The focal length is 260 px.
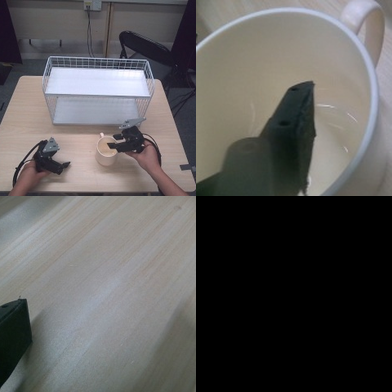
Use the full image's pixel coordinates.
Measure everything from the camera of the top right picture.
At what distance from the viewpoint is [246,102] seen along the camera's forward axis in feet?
0.472

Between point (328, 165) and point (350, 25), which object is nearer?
point (350, 25)

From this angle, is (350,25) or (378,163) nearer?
(350,25)

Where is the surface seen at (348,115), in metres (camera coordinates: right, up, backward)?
(0.037, -0.012, -0.175)

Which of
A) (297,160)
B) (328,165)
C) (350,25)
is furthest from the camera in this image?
(328,165)

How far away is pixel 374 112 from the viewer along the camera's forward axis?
0.252 ft

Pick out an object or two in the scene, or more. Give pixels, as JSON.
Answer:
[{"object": "cup", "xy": [263, 122]}]

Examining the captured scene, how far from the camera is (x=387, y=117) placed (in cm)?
16.5

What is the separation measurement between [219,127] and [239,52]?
0.036 m

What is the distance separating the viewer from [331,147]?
170mm

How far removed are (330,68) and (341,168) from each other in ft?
0.216

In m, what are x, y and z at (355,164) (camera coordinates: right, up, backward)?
(0.018, -0.019, -0.073)

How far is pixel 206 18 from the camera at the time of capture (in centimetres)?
26.1

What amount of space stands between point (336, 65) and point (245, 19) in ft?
0.158

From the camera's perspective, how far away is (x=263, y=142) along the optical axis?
0.235 ft

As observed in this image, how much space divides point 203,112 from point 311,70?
57 millimetres

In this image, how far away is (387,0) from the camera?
0.203 m

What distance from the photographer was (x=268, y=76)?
0.462 feet
